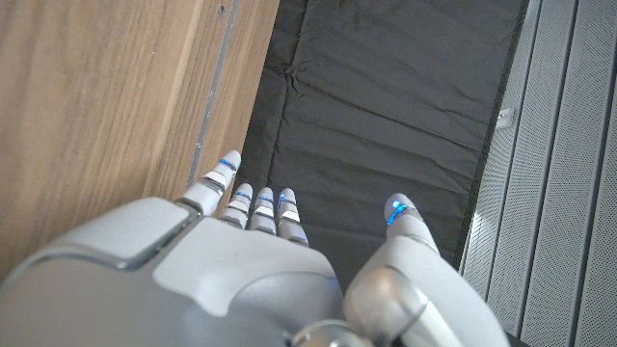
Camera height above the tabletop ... 11.4 centimeters
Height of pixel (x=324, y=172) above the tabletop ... 23.0 centimeters
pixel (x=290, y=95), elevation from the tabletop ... 7.4 centimeters
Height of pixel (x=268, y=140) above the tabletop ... 4.6 centimeters
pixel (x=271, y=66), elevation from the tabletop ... 0.0 centimeters
